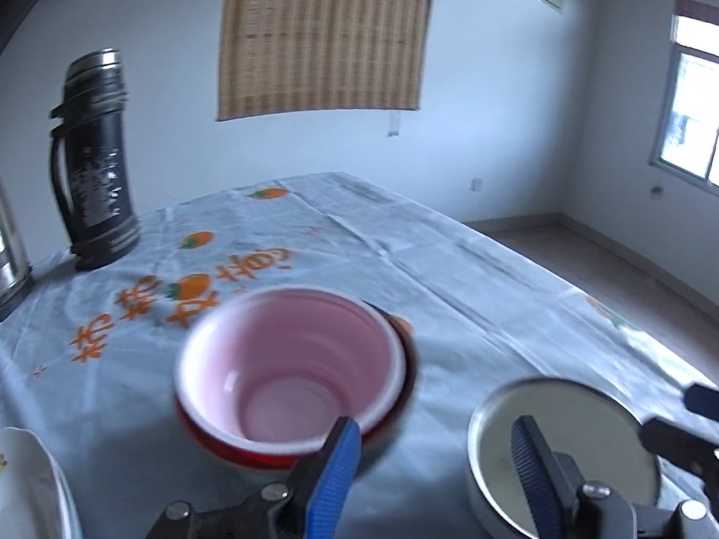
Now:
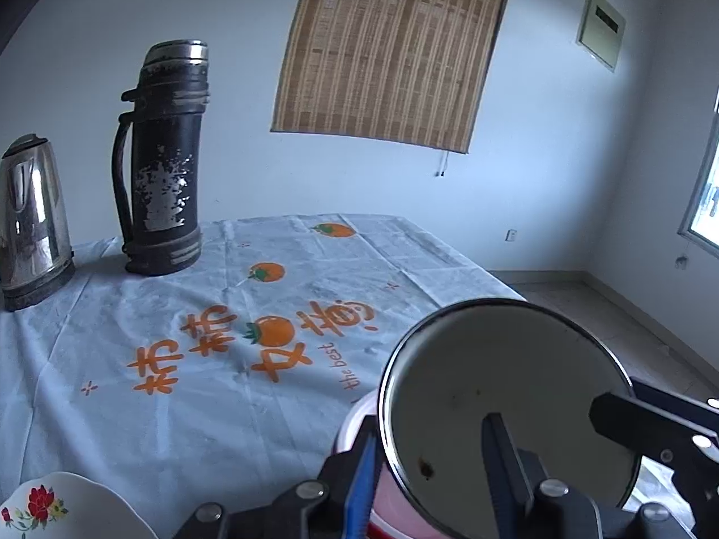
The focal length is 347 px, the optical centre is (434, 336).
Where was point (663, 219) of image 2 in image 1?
[632, 152]
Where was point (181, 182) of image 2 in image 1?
[110, 175]
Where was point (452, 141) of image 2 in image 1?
[402, 99]
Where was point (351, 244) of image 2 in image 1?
[282, 202]
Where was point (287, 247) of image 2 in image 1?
[220, 216]
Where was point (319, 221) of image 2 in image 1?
[256, 189]
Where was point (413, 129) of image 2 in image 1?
[360, 94]
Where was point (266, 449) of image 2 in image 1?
[169, 387]
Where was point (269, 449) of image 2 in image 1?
[172, 387]
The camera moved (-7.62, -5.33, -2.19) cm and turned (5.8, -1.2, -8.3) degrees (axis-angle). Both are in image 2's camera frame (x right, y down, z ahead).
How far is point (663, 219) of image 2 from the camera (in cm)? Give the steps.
Match in image 1: (632, 152)
Lens distortion: too large to triangulate
Depth by eye ≈ 252.8 cm
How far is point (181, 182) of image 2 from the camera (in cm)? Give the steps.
Match in image 1: (110, 175)
Lens distortion: too large to triangulate
Depth by eye ≈ 33.6 cm
